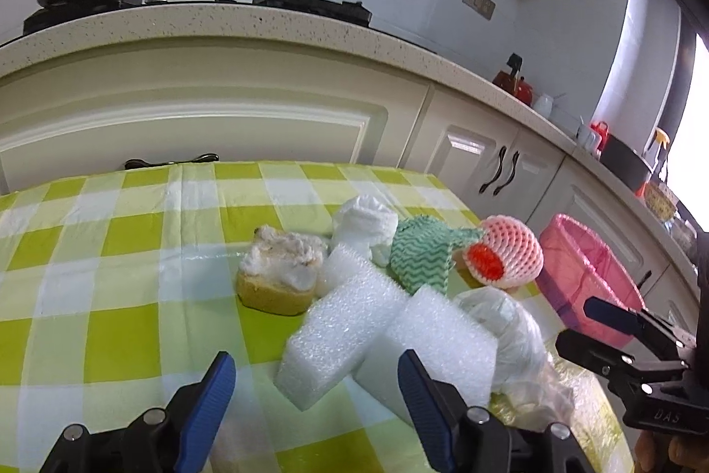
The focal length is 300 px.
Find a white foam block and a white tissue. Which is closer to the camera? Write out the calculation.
White foam block: pixel (334, 338), depth ≈ 14.9 cm
White tissue: pixel (364, 224), depth ≈ 23.4 cm
Depths: 14.9 < 23.4
Answer: white foam block
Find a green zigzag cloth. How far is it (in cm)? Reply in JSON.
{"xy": [423, 242], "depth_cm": 24.0}
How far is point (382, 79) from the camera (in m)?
0.35
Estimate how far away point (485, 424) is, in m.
0.07
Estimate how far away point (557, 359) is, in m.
0.24
